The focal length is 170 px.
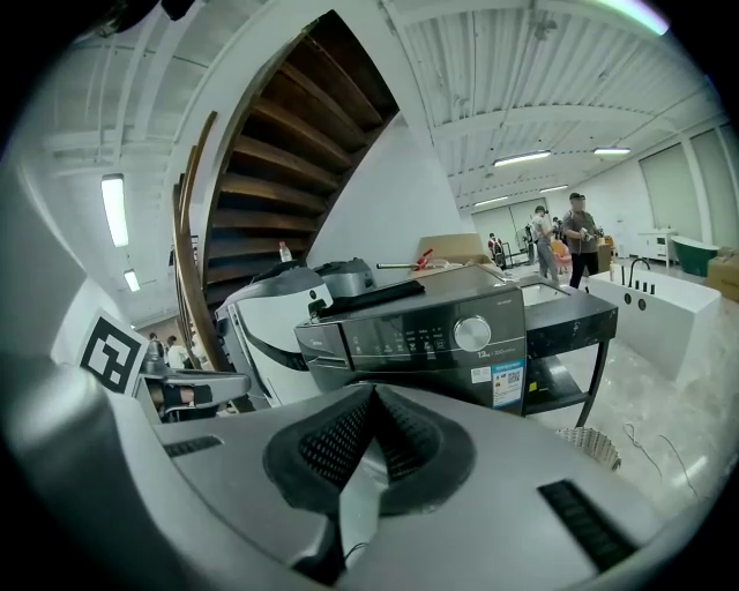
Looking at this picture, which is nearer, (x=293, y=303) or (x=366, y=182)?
(x=293, y=303)

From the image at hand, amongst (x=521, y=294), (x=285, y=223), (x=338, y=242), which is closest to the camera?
(x=521, y=294)

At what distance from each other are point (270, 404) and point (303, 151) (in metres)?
2.127

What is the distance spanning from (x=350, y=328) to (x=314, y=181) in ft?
6.082

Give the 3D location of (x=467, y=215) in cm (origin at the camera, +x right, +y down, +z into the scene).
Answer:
(336.0, -283.0, 529.7)

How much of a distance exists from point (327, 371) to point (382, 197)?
6.620 feet

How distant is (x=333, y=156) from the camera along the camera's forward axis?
1.557m

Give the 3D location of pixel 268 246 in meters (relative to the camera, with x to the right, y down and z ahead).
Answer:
(-1.189, -0.586, 1.830)

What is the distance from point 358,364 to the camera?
1.491 feet

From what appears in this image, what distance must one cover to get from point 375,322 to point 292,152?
1.870 metres

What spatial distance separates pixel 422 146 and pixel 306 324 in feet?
7.957

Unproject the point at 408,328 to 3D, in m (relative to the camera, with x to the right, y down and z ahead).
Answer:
(0.083, 0.070, 0.373)

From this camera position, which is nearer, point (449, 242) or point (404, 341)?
point (404, 341)

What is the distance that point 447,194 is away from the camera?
1.866 metres

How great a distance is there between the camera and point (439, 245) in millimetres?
1618

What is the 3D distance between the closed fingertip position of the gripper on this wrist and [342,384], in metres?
0.456

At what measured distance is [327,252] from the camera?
7.299 feet

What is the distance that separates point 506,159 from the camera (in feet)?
8.433

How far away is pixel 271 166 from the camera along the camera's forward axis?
1170 millimetres

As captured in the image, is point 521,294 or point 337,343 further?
point 337,343

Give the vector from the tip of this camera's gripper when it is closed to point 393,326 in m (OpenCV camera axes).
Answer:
(0.058, 0.014, 0.281)

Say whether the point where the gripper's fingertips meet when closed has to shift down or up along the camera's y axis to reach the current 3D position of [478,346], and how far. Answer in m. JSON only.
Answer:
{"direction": "down", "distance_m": 0.050}

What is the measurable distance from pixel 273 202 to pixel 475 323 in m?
1.872

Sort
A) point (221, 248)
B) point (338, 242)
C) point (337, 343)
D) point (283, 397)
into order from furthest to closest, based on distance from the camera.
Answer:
point (338, 242)
point (221, 248)
point (283, 397)
point (337, 343)

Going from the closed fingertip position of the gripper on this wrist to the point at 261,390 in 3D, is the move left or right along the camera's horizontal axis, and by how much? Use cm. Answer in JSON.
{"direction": "left", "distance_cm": 65.2}

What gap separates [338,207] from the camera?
2.054 metres

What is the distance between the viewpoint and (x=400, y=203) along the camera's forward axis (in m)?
1.904
